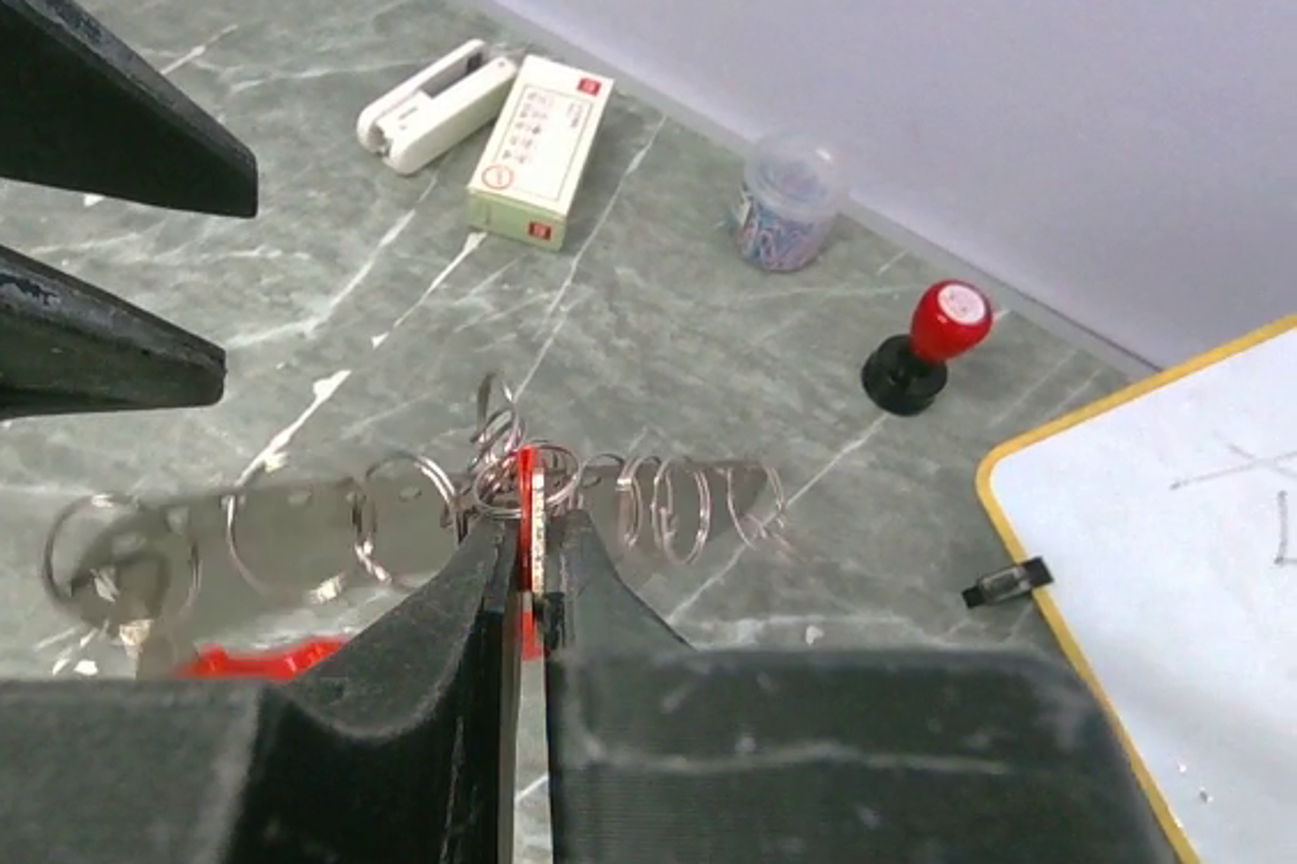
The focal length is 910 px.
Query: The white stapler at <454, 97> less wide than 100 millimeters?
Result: Yes.
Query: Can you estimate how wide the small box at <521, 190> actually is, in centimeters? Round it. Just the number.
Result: 5
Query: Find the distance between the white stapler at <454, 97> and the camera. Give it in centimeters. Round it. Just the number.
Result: 52
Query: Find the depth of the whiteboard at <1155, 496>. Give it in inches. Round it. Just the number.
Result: 16
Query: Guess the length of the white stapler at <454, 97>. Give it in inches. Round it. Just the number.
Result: 4
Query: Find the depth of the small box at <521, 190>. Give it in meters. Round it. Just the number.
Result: 0.49
